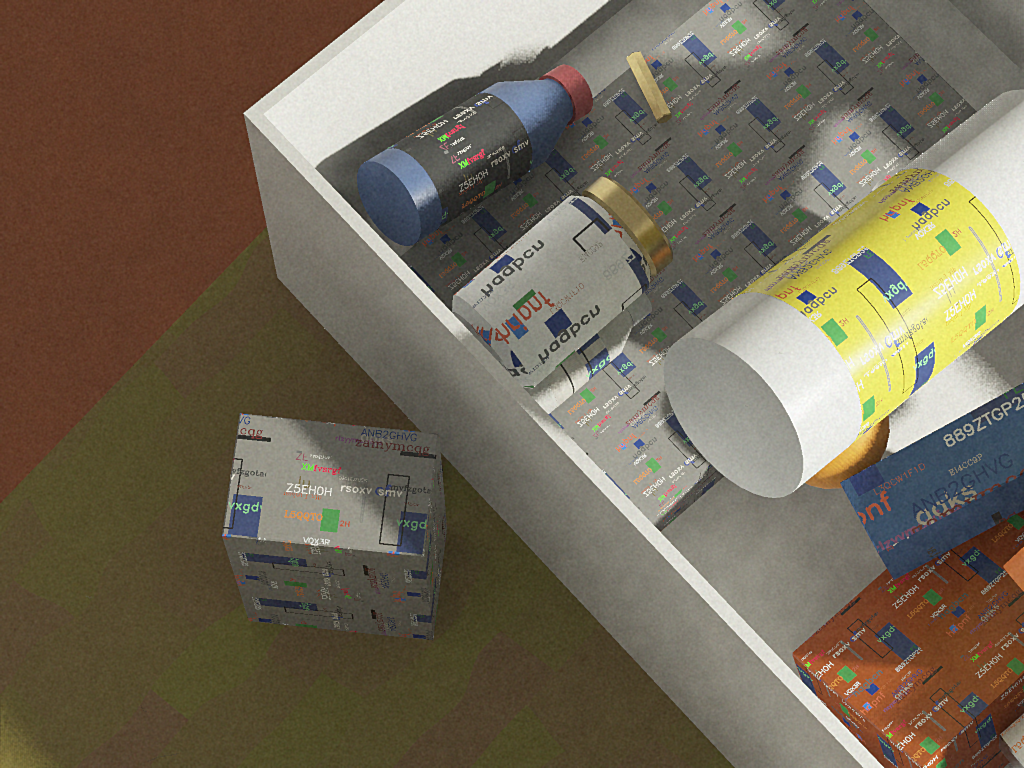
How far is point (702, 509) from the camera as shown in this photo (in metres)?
1.714

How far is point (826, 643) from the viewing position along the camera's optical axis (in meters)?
1.624

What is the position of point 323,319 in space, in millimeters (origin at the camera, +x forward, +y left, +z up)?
(1740, 103, 35)

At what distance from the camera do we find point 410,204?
1.636 m

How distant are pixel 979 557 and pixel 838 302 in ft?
0.739

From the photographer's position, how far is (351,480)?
5.107 feet

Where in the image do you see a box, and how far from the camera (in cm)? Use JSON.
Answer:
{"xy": [337, 525], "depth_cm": 154.9}

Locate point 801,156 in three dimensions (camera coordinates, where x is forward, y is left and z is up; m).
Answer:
(1.720, -0.156, 0.123)

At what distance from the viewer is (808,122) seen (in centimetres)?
172.7

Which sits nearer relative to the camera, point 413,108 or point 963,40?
point 413,108

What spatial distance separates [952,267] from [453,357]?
9.64 inches

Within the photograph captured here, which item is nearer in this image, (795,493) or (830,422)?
(830,422)

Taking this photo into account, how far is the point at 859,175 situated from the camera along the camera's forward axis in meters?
1.717

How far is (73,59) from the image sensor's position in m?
2.790

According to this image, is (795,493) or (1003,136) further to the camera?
(795,493)

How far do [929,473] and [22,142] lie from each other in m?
1.340

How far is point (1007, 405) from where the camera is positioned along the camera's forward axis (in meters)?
1.614

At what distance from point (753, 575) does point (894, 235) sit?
27.5 centimetres

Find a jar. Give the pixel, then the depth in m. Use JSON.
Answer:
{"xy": [563, 280], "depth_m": 1.584}
